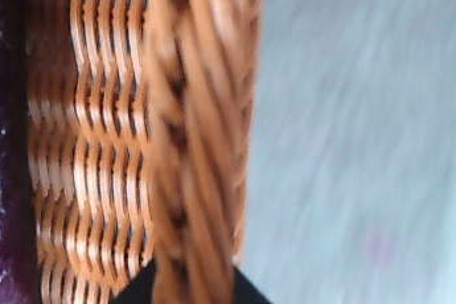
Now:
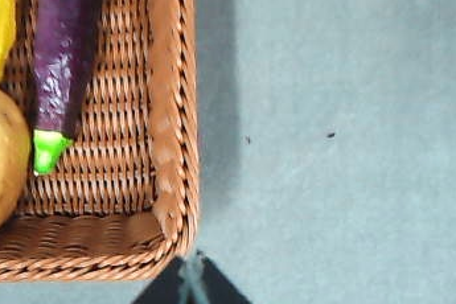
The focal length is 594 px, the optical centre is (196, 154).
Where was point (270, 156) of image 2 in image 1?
out of view
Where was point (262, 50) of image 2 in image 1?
out of view
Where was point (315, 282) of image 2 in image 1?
out of view
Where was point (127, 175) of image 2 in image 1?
hidden
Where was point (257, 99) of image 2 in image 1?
out of view
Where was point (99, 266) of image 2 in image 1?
out of view
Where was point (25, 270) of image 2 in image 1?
out of view
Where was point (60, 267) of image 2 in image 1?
out of view
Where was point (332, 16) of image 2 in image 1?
out of view
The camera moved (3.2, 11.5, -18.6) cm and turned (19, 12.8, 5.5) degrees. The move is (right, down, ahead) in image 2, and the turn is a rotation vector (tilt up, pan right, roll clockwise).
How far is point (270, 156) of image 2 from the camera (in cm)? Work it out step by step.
Match in image 1: out of view, so can't triangulate
Estimated depth ≈ 38.8 cm
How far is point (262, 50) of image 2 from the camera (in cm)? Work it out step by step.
Match in image 1: out of view, so can't triangulate
Estimated depth ≈ 39.3 cm
